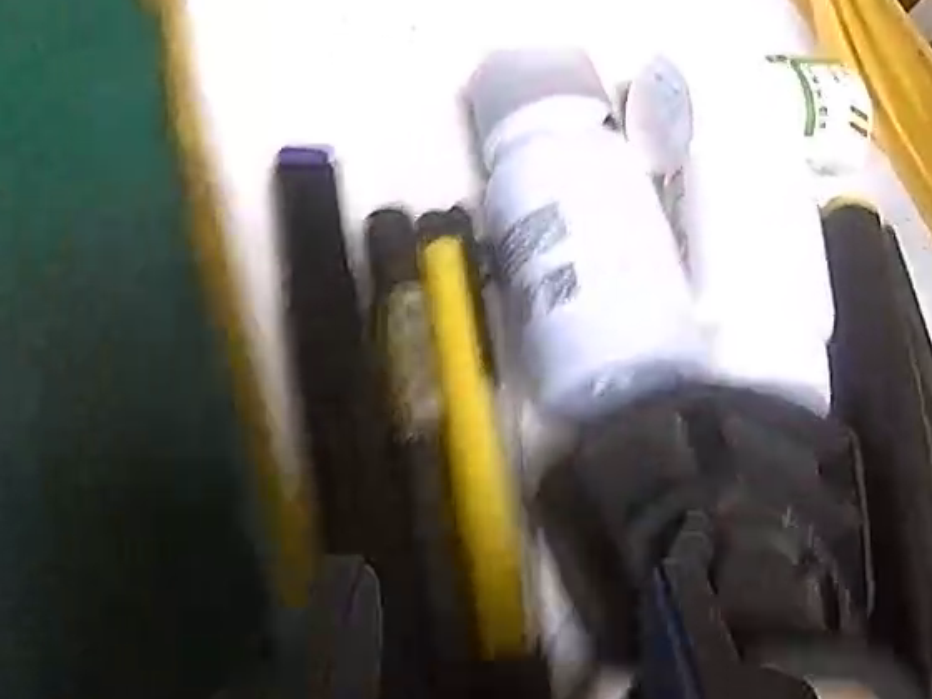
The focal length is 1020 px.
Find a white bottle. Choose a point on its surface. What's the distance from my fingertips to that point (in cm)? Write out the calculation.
Where the fingertips would meet: pixel (502, 585), depth ≈ 13.1 cm
White bottle: pixel (581, 240), depth ≈ 19.4 cm
Forward = object depth − fingertip depth = 19.4 − 13.1 = 6.3 cm
Right of the fingertips ≈ 1.5 cm
Down from the fingertips ≈ -5.0 cm
Straight-line distance = √(forward² + right² + down²) = √(6.3² + 1.5² + (-5.0)²) = 8.2 cm
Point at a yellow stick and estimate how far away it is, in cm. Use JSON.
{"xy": [480, 488], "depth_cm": 17.5}
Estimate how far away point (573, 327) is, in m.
0.187
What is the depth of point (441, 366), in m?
0.185
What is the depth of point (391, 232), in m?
0.195
